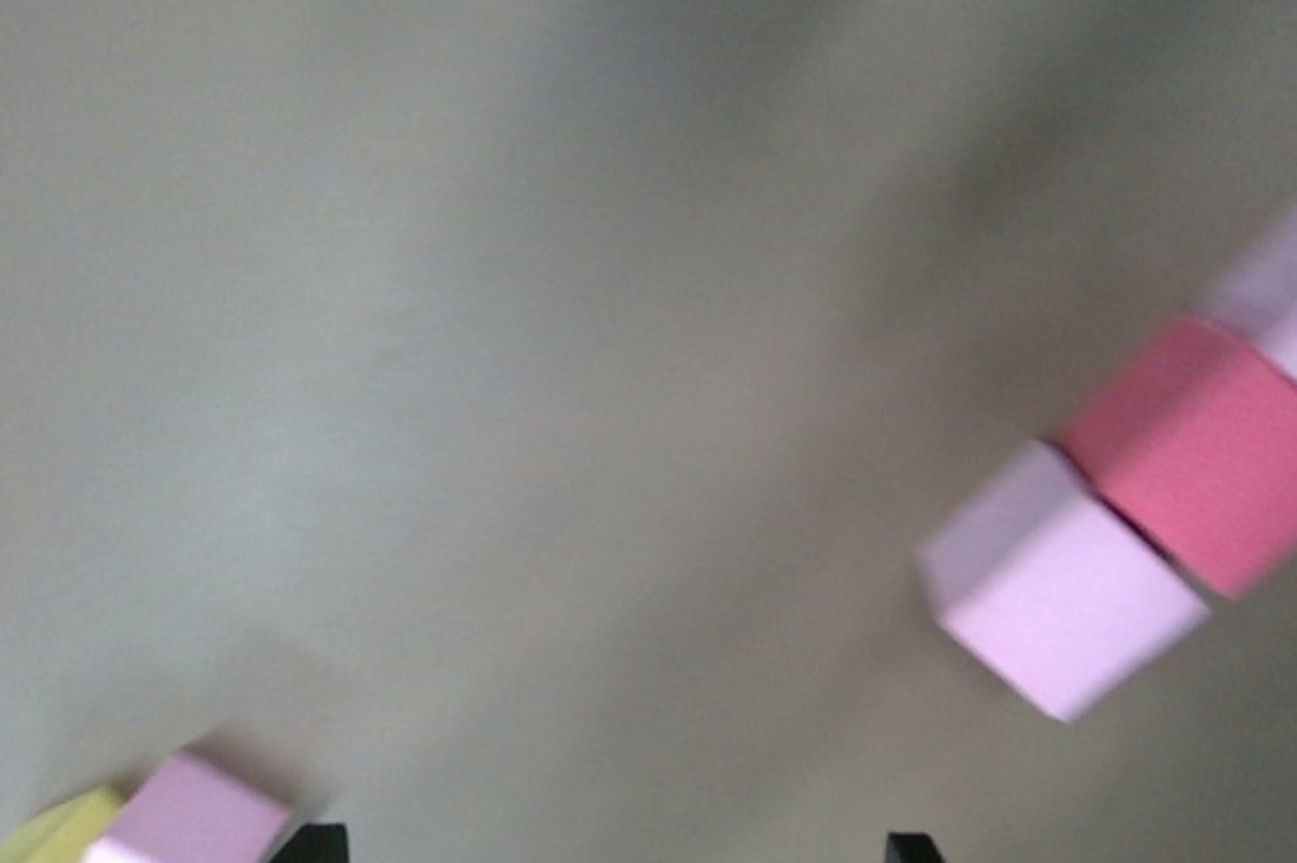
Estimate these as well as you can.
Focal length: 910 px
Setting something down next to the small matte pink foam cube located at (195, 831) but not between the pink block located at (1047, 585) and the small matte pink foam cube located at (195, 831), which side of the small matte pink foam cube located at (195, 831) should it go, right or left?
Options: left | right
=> left
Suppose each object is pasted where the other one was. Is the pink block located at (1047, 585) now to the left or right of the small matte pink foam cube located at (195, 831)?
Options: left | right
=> left
